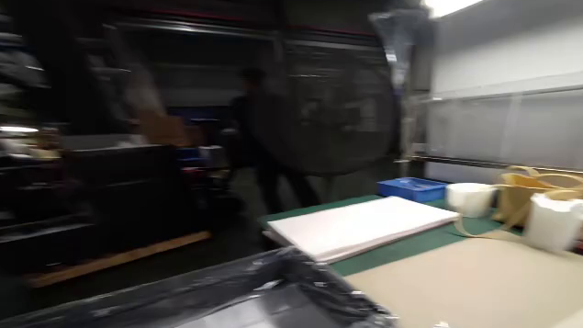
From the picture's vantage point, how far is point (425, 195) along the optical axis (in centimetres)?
101.0

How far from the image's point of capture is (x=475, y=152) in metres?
0.92

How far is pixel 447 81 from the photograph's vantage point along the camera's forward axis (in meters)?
1.04

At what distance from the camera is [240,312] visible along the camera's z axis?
561 millimetres

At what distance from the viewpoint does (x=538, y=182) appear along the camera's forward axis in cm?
69.5

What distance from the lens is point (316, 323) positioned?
491 mm

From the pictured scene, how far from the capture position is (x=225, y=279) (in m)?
0.56

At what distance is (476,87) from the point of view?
934mm

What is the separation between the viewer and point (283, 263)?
589mm
